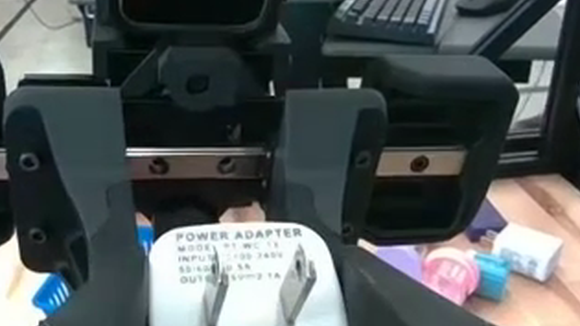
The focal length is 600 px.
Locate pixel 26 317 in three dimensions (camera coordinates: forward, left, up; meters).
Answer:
(0.481, 0.225, -0.133)

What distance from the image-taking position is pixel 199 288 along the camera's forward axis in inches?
3.78

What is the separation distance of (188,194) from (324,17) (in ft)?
2.499

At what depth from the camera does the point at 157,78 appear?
17.1 cm

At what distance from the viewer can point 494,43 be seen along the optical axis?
62.5cm

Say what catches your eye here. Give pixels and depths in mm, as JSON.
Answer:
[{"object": "power adapter", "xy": [253, 319], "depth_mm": 95}]

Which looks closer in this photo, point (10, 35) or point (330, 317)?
point (330, 317)

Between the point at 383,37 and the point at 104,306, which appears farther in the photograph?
the point at 383,37

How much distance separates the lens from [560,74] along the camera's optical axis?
2.158 ft

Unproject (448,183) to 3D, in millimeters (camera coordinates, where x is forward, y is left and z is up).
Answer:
(201, -49, -7)

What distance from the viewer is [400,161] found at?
190mm

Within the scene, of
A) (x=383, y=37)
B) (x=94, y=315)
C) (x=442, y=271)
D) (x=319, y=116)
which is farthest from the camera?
(x=383, y=37)

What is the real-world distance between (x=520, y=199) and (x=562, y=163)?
79mm

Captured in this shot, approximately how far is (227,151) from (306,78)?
0.785 meters

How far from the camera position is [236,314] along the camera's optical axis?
9.5 centimetres

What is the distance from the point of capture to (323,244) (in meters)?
0.107

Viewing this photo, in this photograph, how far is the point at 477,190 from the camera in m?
0.200
